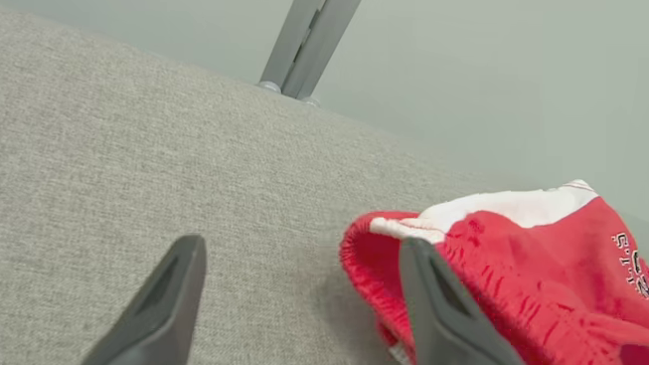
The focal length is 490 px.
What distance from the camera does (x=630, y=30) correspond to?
72.7 centimetres

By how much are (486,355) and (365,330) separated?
122 millimetres

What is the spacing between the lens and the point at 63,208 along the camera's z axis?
170 millimetres

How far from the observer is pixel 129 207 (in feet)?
0.61

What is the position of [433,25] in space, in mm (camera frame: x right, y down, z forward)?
(142, -202, 654)

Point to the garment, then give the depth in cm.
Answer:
(576, 331), 15.0 cm

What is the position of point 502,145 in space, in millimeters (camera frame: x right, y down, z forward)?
(288, -58, 808)

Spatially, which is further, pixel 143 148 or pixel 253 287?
pixel 143 148

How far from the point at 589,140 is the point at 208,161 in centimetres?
79.5

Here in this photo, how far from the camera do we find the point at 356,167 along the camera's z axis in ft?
0.98

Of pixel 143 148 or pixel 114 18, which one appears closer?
pixel 143 148

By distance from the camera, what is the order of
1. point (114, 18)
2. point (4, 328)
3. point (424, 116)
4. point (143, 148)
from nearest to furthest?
point (4, 328) < point (143, 148) < point (114, 18) < point (424, 116)

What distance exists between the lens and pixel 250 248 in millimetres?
199

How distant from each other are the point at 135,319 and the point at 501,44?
706mm

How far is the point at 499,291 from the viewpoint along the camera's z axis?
155mm

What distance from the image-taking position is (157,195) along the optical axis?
0.645 feet

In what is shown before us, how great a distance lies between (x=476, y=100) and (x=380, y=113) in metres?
0.15

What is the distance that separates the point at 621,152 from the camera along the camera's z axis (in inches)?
34.77
